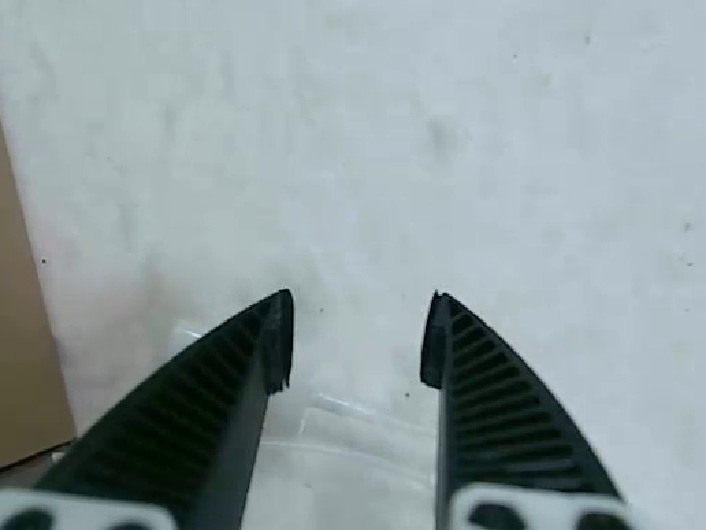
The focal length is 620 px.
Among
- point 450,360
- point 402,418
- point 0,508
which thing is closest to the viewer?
point 0,508

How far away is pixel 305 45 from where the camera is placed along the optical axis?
196mm

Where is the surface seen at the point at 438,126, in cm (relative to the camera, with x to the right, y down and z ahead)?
(2.7, -4.3, 19.1)

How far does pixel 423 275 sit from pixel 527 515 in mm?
109

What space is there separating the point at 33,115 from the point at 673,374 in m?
0.207

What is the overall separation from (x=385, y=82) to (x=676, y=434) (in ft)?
0.437

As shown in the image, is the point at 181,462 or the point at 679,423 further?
the point at 679,423

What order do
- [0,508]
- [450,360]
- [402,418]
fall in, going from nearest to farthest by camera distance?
1. [0,508]
2. [450,360]
3. [402,418]

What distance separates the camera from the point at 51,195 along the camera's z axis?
0.187 m

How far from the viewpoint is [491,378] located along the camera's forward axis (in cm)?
11.4

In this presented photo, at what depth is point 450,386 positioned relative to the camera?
0.369 ft

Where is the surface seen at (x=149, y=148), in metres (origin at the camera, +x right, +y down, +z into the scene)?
(-0.063, -0.036, 0.190)

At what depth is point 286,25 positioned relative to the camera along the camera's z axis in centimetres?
19.7

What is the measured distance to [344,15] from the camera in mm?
197

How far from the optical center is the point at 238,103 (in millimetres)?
192

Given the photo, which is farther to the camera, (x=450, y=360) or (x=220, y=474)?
(x=450, y=360)

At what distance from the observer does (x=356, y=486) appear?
17.4 cm

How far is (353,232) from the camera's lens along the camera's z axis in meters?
0.186

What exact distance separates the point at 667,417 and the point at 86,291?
17.1cm

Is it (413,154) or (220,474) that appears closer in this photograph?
(220,474)

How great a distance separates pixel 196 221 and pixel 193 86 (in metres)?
0.044

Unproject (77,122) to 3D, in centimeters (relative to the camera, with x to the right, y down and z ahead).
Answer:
(-8.7, -4.5, 19.1)

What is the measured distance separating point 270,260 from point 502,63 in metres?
0.096
